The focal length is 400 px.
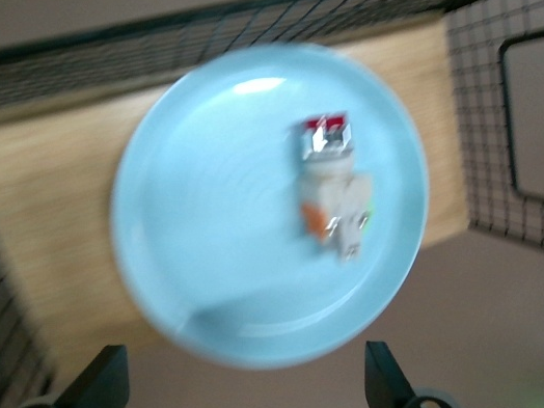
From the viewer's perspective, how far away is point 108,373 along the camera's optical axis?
134 mm

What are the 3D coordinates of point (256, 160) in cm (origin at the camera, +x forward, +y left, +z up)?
(23.4, 0.9, 2.5)

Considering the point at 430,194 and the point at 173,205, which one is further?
the point at 430,194

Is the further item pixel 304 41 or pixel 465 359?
pixel 465 359

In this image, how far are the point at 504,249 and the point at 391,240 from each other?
346mm

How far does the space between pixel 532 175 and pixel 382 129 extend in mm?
385

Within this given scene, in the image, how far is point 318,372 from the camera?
0.478m

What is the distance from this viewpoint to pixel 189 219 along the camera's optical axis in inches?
9.04

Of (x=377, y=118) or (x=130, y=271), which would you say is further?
(x=377, y=118)

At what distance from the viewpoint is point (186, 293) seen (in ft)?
0.773

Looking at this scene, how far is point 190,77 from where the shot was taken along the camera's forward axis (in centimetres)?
20.5

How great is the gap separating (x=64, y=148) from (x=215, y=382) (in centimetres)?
32.7

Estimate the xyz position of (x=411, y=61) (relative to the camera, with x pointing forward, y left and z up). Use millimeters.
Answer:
(264, -92, 94)

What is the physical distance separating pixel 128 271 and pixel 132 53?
0.370 feet

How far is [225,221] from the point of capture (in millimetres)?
236

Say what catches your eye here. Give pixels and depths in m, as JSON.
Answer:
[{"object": "plate", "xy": [210, 260], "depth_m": 0.238}]

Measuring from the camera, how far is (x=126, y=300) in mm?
230

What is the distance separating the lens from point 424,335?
0.515 metres
